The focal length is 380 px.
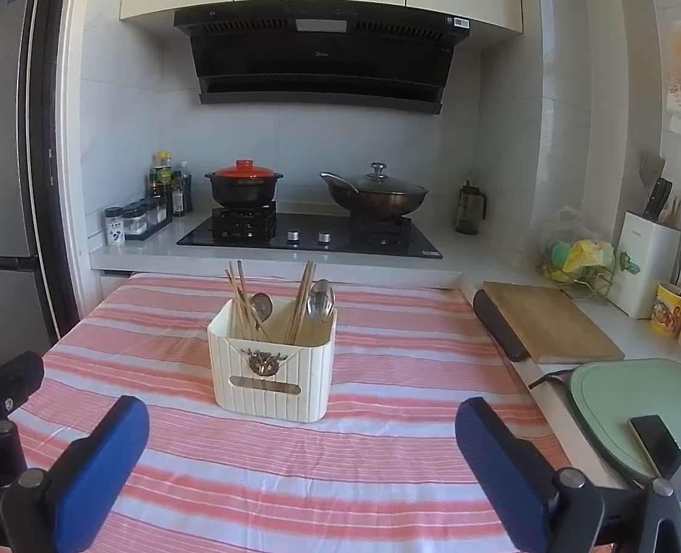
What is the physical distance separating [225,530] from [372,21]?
3.887 feet

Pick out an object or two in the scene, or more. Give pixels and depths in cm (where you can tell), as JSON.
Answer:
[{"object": "chopsticks", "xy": [240, 293], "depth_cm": 55.1}, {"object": "phone", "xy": [658, 442]}, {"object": "green board", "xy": [661, 408]}, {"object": "wooden cutting board", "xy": [548, 323], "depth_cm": 64.5}]

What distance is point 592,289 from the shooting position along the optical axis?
33.40 inches

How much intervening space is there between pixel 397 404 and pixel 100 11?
123.3 centimetres

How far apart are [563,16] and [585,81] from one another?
20.7 cm

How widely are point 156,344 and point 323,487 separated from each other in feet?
1.334

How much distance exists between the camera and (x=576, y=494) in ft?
0.214

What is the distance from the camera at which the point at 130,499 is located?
31.6 centimetres

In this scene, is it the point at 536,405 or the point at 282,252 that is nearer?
the point at 536,405

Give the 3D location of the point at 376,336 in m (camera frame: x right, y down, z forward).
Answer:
(0.070, 0.115, 0.713)

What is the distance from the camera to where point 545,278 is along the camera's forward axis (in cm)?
94.8

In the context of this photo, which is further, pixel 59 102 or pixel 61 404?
pixel 59 102

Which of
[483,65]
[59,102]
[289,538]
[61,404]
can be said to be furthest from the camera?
[483,65]

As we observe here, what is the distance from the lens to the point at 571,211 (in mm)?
927

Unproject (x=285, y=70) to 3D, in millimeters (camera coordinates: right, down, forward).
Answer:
(-172, -706, 1136)

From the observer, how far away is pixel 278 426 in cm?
47.1

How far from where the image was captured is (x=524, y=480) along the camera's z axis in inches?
2.96

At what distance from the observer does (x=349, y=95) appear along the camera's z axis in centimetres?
122.0
